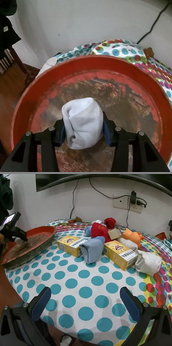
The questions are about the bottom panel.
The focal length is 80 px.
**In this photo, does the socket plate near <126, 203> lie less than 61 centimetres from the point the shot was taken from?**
Yes

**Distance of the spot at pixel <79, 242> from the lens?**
22 centimetres

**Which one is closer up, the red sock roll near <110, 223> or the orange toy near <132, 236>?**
The orange toy

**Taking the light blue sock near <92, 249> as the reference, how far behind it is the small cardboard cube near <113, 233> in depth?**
4 centimetres

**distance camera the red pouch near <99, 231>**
26 centimetres

